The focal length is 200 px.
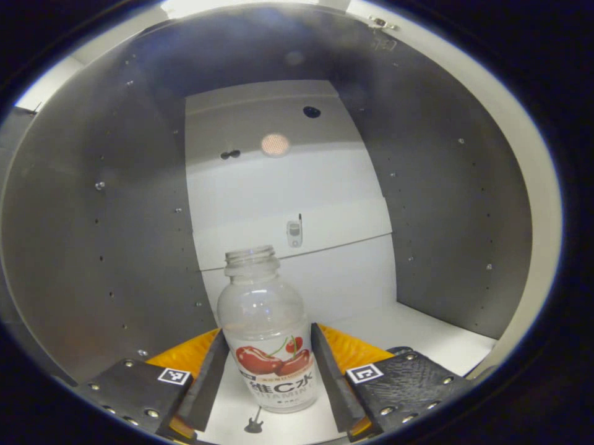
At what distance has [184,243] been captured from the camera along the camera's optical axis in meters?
0.261

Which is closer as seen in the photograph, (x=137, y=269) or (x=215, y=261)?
(x=137, y=269)

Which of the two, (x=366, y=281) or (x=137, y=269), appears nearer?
(x=137, y=269)

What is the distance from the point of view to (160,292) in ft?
0.536

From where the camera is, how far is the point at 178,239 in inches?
9.52

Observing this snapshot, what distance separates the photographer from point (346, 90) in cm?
33.1

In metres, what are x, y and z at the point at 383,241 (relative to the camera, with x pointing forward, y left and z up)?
(0.347, -0.165, -0.039)

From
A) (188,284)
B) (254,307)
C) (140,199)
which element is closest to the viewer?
(254,307)

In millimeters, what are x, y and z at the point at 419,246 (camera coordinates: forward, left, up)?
(274, -200, -42)

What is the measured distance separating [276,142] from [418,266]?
349 millimetres

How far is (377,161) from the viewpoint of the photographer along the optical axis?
338 millimetres

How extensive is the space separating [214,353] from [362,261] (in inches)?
11.73

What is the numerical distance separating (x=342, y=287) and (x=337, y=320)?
0.074 metres

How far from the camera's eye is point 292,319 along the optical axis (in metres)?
0.112

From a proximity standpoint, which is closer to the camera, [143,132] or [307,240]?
[143,132]

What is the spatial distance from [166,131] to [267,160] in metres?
0.186

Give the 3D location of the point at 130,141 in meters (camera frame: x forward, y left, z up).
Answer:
(0.144, 0.178, 0.106)

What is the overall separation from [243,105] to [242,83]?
9.2cm

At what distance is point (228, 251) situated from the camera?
30.9 centimetres

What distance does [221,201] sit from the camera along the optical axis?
1.039 feet

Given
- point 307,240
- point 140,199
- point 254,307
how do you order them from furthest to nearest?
point 307,240 → point 140,199 → point 254,307

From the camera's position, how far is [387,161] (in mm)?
308

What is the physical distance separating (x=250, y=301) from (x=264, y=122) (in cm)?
36.6
